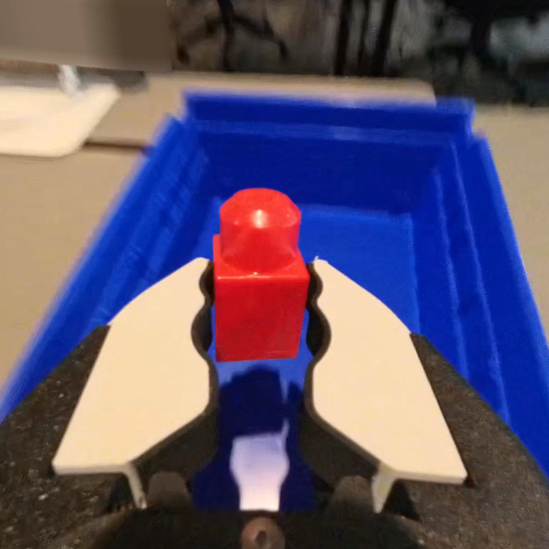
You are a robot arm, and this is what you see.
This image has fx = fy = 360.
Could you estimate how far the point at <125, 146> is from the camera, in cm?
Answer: I'd estimate 41.5 centimetres.
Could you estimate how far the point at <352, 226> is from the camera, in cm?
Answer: Roughly 33.4 centimetres.
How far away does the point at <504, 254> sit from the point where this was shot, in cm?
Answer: Its depth is about 18.7 centimetres.
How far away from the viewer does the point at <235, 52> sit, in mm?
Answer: Somewhere near 2272 millimetres.
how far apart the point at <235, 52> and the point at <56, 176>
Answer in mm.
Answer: Somewhere around 2265 millimetres.
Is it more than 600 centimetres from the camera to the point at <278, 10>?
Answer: No.
